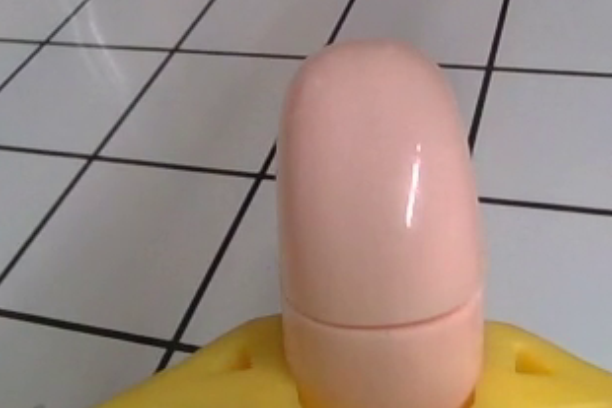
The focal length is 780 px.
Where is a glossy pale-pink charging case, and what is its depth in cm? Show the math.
Position in the image: (376, 204)
Edge pixels: (282, 264), (481, 256)
Apparent span = sqrt((481 - 282)^2 + (264 - 256)^2) = 199 px
Real span ≈ 1.9 cm
Depth = focal length * real span / apparent span = 780 * 1.9 / 199 = 7.4 cm
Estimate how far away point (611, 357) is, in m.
0.29
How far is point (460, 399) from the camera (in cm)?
7.3
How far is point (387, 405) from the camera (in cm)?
7.1
